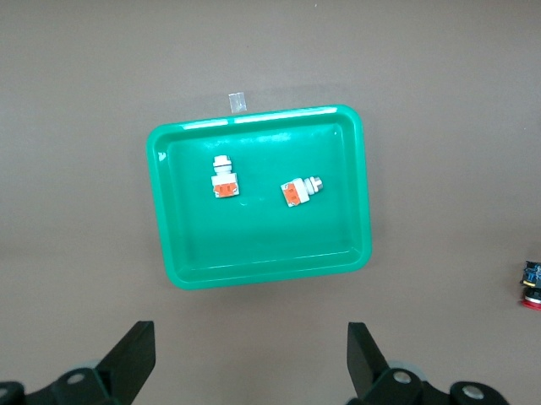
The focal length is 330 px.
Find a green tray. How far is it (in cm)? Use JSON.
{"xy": [245, 238], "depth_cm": 55.4}
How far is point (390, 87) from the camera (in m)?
0.523
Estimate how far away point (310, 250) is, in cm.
56.1
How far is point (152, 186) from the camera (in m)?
0.502
